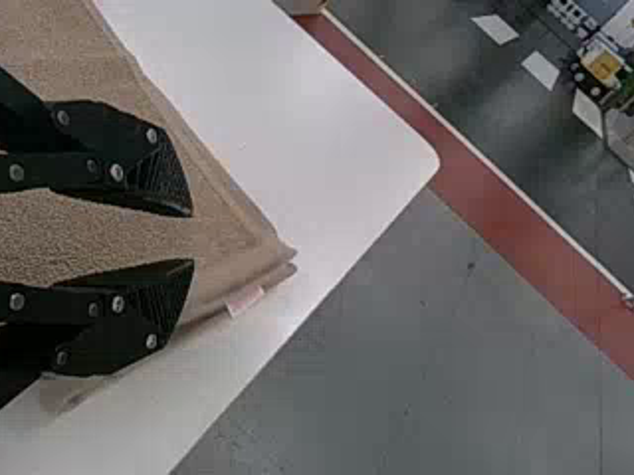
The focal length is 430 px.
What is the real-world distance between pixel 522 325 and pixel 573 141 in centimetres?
363.9

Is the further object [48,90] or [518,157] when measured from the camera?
[518,157]

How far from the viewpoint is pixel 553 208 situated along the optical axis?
3.031m

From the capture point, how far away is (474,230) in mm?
2259

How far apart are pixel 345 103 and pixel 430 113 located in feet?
8.690

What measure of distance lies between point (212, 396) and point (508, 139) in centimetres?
376.0

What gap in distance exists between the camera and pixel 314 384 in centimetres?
124.7

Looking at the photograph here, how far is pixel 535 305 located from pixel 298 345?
1.405 metres

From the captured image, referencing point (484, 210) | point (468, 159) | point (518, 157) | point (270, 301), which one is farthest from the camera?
point (518, 157)

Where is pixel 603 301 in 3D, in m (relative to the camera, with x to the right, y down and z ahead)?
(1.732, 0.390, 2.498)

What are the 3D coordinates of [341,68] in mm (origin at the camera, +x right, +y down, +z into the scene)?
(33, -225, 567)

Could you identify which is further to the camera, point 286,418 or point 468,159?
point 468,159

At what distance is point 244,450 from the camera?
1.050 m

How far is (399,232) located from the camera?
1.912 m

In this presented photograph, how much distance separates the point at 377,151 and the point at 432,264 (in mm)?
1490

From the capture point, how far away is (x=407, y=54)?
11.525 ft

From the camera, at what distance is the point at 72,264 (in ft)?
0.774

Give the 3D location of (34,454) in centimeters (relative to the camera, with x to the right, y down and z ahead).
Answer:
(-11.6, 8.9, 18.2)

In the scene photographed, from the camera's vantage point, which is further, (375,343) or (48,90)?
(375,343)

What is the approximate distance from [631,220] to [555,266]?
6.815 ft

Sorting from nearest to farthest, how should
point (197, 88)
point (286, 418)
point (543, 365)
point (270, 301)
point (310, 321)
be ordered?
point (270, 301) < point (197, 88) < point (286, 418) < point (310, 321) < point (543, 365)

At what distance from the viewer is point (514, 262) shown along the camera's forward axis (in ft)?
7.416

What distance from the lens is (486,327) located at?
1.794 metres
